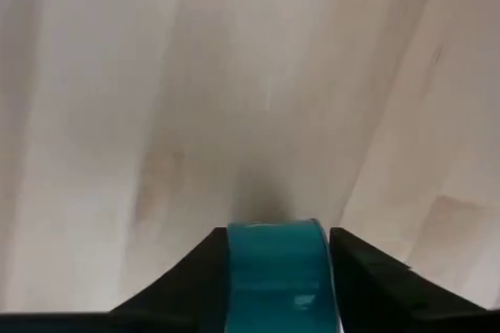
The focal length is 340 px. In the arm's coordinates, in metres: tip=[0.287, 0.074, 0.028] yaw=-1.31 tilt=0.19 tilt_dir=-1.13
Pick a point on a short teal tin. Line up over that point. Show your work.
Short teal tin: at (272, 275)
Going straight down, the gripper lands at: (282, 240)
Error right in the picture ≈ -0.008 m
Error up in the picture ≈ 0.000 m
Picture right, in the arm's axes = (cos(yaw), sin(yaw)) = (cos(-1.31), sin(-1.31)) = (0.258, -0.966)
Picture up, in the arm's axes = (-sin(yaw), cos(yaw)) = (0.966, 0.258)
Move = error right · picture right + error up · picture up = -0.008 · (0.258, -0.966) + 0.000 · (0.966, 0.258) = (-0.002, 0.008) m
Target = tip + move = (0.287, 0.074) + (-0.002, 0.008) = (0.285, 0.082) m
Distance to move = √((-0.002)² + 0.008²) = 0.008 m
Lined up to begin with (within 0.02 m)? 0.008 < 0.02, so yes
